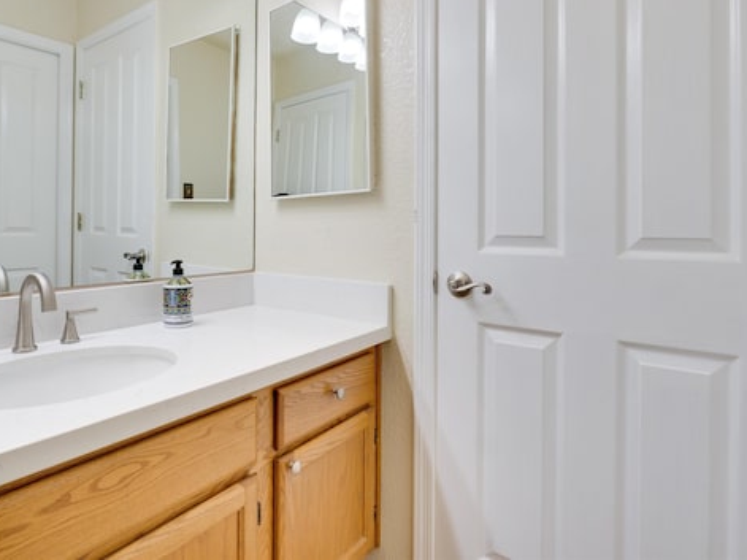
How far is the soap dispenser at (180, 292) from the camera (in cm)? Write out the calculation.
Opposite edges: (177, 259), (177, 325)
Real size ≈ 18.2 cm
Size in the image = 325 − 259 = 66 px
Focal length ≈ 470 px
Depth = focal length × real size / size in the image = 470 × 18.2 / 66 = 129.6 cm
